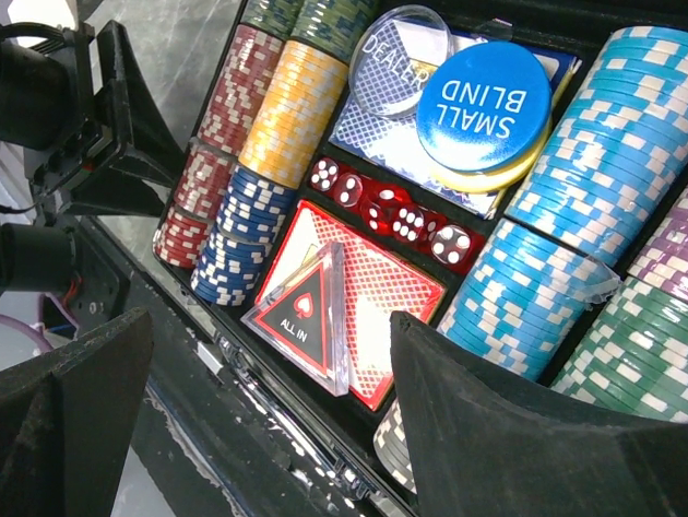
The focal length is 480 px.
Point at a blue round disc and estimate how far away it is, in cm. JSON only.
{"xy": [485, 101], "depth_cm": 17.8}
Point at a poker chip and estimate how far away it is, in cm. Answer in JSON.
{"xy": [253, 51], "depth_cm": 25.9}
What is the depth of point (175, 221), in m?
0.289
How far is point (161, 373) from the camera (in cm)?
36.4
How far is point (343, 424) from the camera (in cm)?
21.0
